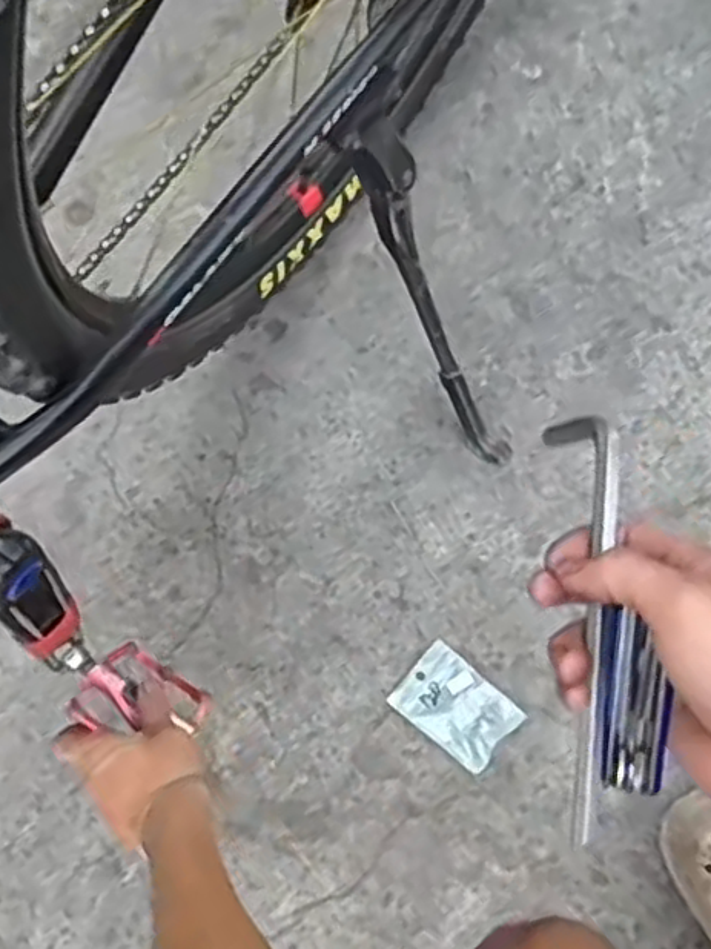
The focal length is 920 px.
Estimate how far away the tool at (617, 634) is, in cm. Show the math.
Opposite edges: (553, 423), (584, 845)
Real span across the view ~ 18.6 cm
Span in pixels = sqrt((584 - 553)**2 + (845 - 423)**2) = 423 px
Depth = focal length * real span / span in pixels = 920 * 18.6 / 423 = 40.5 cm
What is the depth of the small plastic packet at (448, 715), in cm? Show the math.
Opposite edges: (410, 668), (501, 742)
Real span across the view ~ 9.9 cm
Span in pixels = sqrt((501 - 410)**2 + (742 - 668)**2) = 117 px
Depth = focal length * real span / span in pixels = 920 * 9.9 / 117 = 77.8 cm
